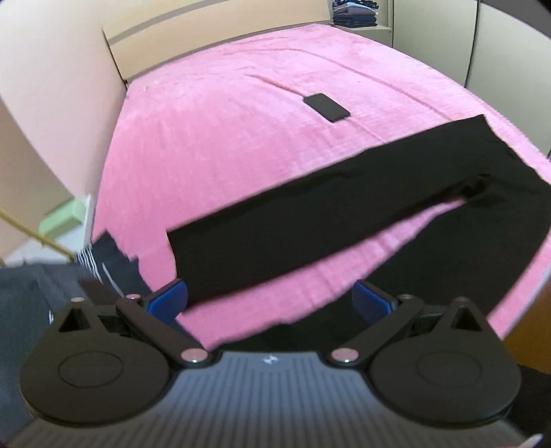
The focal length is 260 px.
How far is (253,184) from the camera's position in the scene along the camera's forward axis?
53.2cm

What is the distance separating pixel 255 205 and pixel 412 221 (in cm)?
29.7

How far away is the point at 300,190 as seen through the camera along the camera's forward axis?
19.37 inches

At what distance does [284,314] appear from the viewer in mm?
370

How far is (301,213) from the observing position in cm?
46.2

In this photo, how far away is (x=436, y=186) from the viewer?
0.448 m

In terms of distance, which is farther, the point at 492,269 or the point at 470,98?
the point at 470,98

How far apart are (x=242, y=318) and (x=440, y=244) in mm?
359

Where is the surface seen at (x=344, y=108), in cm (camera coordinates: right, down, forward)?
(20.1, -33.0, 64.7)

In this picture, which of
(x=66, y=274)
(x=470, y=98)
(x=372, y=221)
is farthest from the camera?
(x=470, y=98)

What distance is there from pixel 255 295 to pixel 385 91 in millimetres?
727

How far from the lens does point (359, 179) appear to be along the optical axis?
1.597 ft

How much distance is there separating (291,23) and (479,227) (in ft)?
5.641

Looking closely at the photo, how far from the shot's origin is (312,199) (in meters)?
0.478

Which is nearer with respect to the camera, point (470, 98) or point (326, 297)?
point (326, 297)

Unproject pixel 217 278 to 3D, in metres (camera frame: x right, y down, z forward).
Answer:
(-0.091, 0.086, 0.413)

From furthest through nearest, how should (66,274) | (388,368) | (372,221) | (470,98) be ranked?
(470,98)
(372,221)
(66,274)
(388,368)

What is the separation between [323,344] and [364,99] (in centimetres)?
66.8

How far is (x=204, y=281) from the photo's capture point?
0.414 m

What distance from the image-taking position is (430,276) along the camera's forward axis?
0.362 m

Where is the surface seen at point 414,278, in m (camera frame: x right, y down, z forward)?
(0.227, 0.084, 0.365)

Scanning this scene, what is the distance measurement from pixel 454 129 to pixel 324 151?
1.287 ft

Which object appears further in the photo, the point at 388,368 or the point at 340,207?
the point at 340,207
